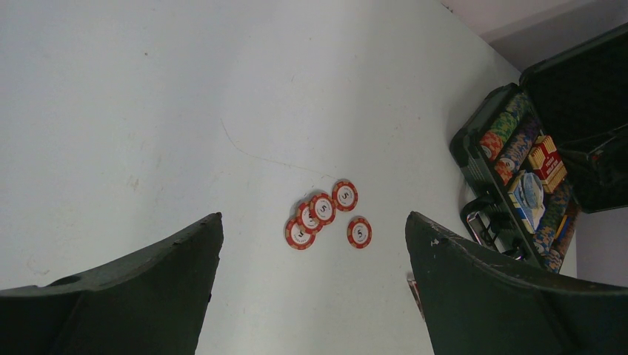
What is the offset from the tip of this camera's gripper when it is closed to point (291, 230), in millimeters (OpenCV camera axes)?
(-27, 41, 217)

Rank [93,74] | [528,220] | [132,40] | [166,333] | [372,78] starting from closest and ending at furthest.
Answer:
[166,333], [93,74], [132,40], [372,78], [528,220]

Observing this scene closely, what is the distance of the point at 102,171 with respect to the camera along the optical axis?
0.909 ft

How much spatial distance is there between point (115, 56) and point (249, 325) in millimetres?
292

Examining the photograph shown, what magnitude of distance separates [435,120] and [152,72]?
421mm

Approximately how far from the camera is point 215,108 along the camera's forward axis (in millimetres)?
337

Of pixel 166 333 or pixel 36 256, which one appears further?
pixel 36 256

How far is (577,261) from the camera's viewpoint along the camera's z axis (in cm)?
78.3

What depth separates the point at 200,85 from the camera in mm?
331

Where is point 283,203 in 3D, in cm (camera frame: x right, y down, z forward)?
(-3.8, 2.9, 36.5)

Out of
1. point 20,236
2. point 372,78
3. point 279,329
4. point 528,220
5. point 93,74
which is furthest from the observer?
point 528,220

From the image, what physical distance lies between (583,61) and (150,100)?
2.140 feet

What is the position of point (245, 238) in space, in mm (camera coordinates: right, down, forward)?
(-75, 64, 337)

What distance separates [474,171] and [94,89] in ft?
1.71

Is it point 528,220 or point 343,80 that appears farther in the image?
point 528,220

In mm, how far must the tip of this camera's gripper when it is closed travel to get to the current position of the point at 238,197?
206

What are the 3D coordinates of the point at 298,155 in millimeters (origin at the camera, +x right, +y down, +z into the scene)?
(-22, -27, 383)

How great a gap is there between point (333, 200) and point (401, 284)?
16.3 cm

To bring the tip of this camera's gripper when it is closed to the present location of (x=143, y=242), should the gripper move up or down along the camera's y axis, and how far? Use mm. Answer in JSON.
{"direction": "down", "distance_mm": 40}

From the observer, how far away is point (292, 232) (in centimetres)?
36.6

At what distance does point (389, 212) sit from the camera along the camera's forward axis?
45.2 centimetres

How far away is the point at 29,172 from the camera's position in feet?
0.82

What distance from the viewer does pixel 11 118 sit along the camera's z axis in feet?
0.82

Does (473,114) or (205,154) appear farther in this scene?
(473,114)

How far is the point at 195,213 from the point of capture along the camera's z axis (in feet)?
1.03

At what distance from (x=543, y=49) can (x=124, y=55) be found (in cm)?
76.3

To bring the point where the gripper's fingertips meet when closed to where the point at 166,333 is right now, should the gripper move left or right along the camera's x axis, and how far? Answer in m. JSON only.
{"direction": "left", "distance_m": 0.042}
